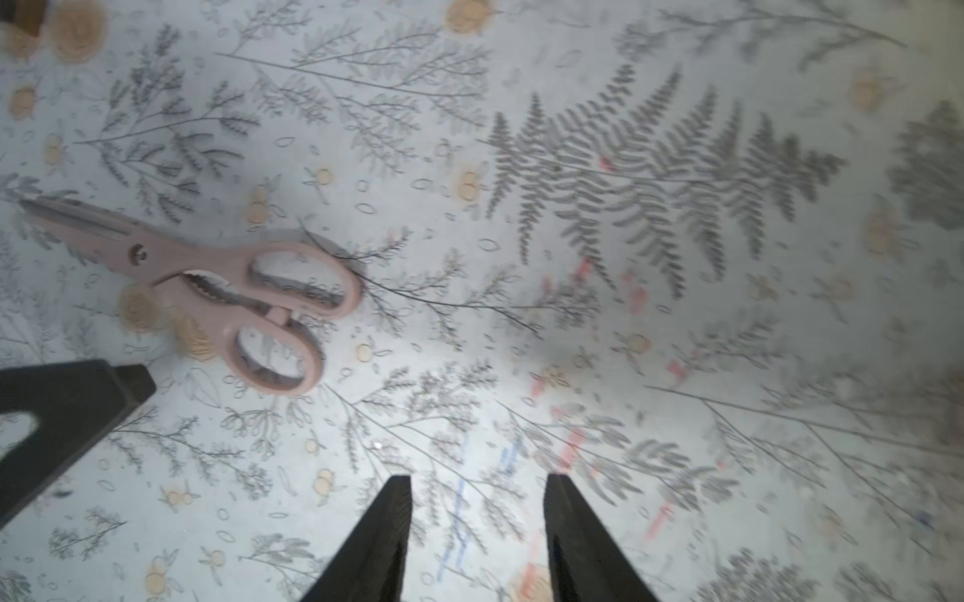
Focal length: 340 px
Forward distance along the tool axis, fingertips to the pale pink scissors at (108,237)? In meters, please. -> 0.125
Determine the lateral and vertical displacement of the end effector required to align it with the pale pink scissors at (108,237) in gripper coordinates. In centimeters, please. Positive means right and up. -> -21.4, 3.2
